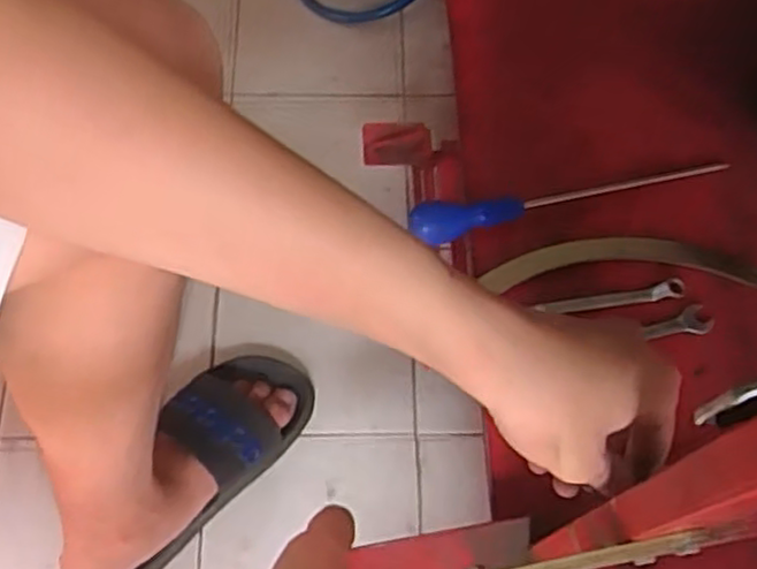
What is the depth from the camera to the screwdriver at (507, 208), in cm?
63.7
